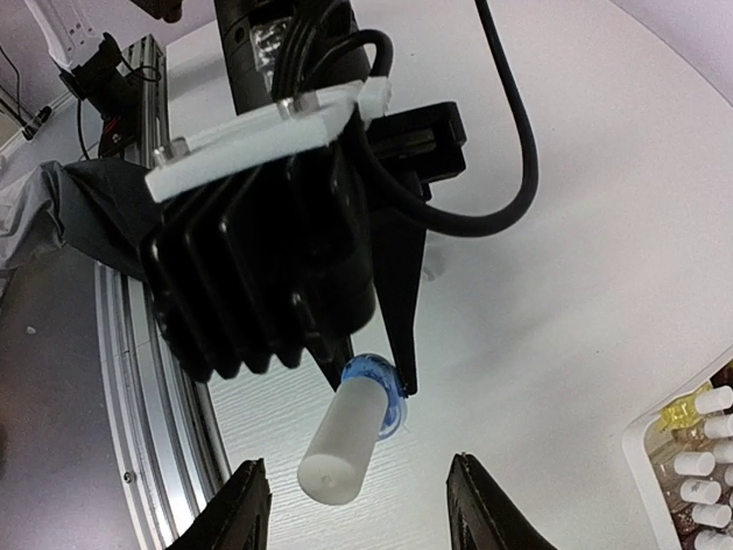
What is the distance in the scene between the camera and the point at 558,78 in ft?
1.307

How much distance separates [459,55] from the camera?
0.436 m

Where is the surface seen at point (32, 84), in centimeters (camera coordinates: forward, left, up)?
(52.7, 65.0, 37.4)

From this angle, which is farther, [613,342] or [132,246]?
[132,246]

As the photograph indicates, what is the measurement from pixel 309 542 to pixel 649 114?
1.800ft

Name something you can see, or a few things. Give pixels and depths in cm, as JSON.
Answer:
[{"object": "white cap", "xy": [343, 445], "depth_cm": 8.6}]

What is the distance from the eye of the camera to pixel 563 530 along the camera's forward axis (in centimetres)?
23.0

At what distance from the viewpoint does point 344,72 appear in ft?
0.411

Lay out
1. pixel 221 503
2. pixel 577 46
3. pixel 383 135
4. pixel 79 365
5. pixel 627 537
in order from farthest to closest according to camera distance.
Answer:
pixel 577 46 → pixel 79 365 → pixel 627 537 → pixel 383 135 → pixel 221 503

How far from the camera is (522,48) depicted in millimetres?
428

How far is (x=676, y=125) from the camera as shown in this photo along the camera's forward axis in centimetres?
34.7

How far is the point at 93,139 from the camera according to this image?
1.667 feet

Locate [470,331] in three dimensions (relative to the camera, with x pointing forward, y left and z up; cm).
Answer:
(30.5, -8.1, -4.4)

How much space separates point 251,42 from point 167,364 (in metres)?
0.300

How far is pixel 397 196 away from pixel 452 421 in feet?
0.804

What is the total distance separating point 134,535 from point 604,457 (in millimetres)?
401

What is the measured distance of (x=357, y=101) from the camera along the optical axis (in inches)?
2.93

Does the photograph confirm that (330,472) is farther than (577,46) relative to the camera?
No
